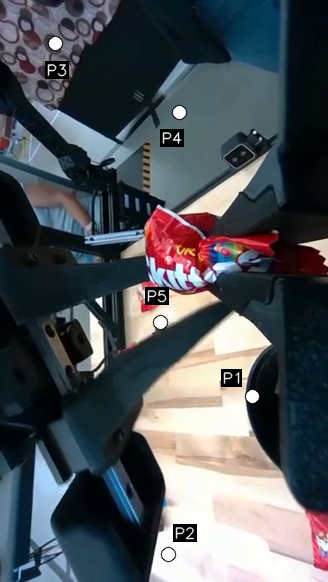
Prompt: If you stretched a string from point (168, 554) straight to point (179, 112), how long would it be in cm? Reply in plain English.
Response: Around 237.6 cm, point to point.

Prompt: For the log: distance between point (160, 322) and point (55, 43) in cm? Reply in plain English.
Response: The distance is about 220.1 cm.

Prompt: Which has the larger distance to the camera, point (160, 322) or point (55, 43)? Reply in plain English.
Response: Point (55, 43) is further.

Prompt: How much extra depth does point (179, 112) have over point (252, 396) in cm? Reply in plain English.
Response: Around 178.5 cm, I think.

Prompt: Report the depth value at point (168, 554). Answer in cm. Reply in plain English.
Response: Close to 53.9 cm.

